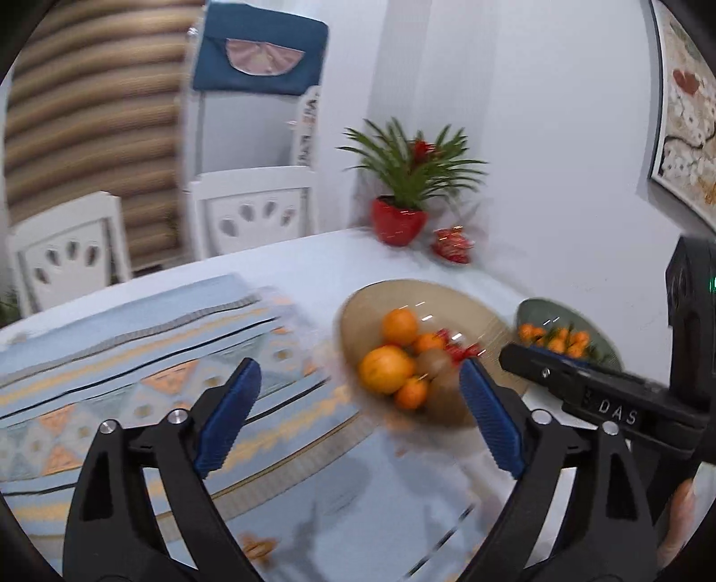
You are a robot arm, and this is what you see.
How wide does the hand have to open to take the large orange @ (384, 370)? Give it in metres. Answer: approx. 0.057 m
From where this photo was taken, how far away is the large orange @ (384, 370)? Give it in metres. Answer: approx. 0.286 m
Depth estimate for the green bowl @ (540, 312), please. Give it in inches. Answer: approx. 18.3 in
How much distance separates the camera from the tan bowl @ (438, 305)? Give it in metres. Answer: approx. 0.443 m
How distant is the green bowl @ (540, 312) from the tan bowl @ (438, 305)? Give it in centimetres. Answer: approx. 23.3 cm
